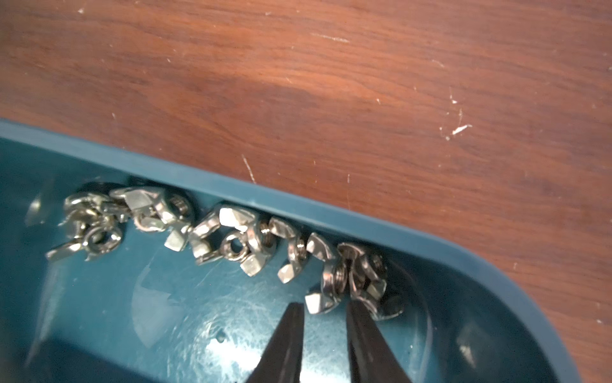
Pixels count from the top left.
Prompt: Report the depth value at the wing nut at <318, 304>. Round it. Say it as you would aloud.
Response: eleven centimetres

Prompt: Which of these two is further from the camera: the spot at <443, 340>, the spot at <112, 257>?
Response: the spot at <112, 257>

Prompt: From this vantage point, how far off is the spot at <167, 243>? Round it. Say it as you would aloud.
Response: twelve centimetres

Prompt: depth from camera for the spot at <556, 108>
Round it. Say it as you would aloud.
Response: twelve centimetres

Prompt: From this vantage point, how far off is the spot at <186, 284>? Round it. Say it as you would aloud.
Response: twelve centimetres

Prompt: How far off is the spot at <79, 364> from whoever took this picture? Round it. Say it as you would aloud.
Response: thirteen centimetres

